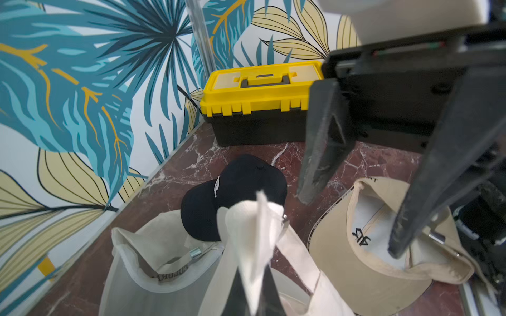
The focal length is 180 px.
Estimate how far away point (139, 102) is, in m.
0.500
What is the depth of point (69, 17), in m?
0.344
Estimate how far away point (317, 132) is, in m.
0.119
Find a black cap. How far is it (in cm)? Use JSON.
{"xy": [248, 176], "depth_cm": 36.3}
